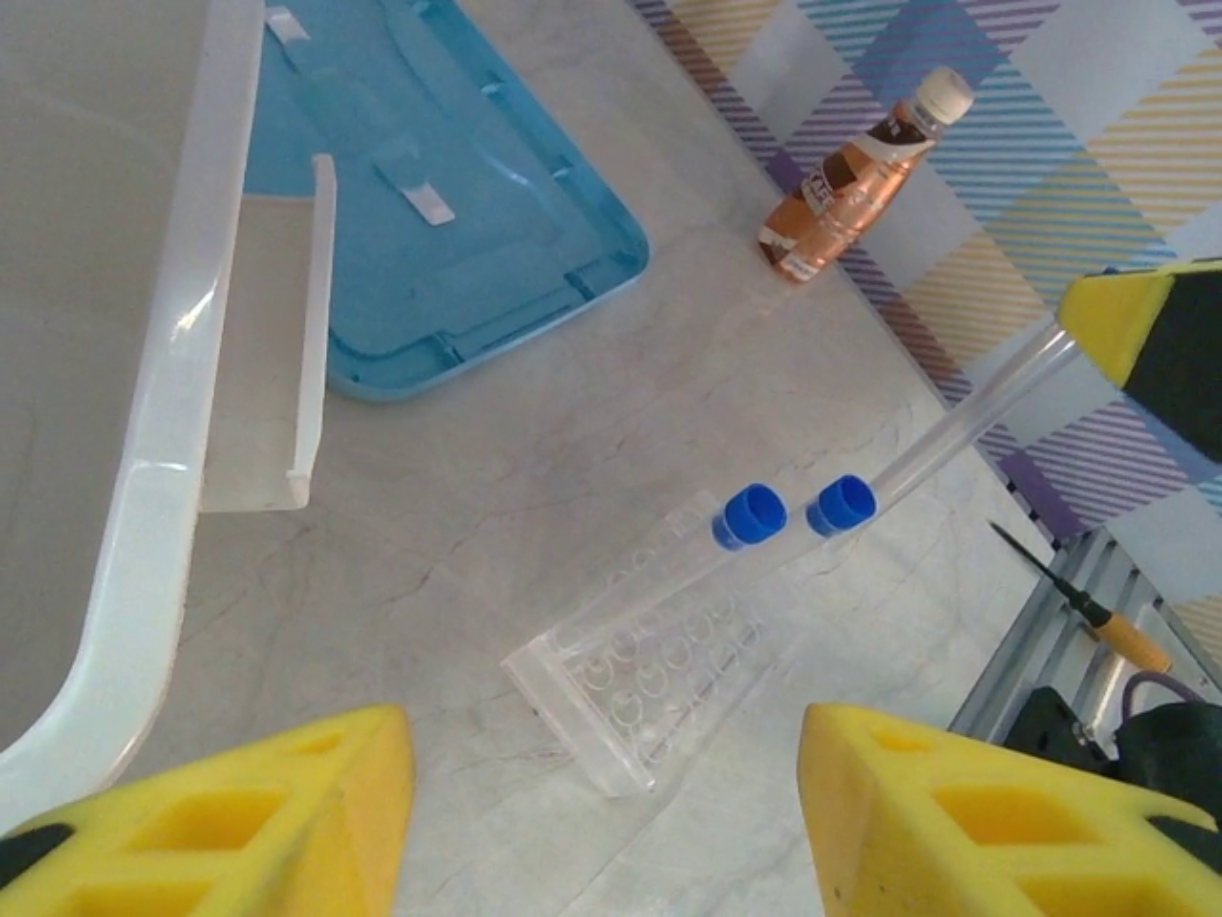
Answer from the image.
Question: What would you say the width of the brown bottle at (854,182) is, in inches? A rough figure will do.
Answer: Approximately 2 in

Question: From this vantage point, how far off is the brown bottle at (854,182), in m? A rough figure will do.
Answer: Approximately 0.50 m

